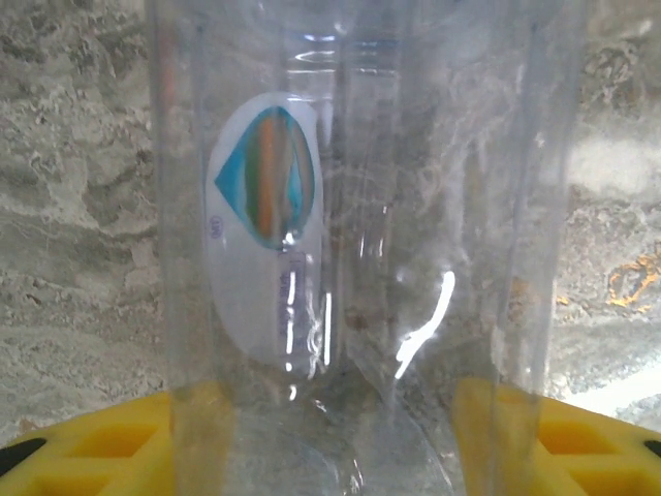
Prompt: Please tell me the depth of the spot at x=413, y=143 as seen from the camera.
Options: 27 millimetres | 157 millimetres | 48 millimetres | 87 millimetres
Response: 87 millimetres

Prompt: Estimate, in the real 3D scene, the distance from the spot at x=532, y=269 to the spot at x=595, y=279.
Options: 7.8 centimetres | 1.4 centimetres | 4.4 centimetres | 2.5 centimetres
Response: 1.4 centimetres

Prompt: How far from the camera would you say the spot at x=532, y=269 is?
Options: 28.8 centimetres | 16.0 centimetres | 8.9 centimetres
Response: 8.9 centimetres

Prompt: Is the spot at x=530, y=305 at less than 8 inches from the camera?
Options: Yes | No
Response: Yes

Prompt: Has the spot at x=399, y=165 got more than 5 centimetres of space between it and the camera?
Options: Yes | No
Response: Yes

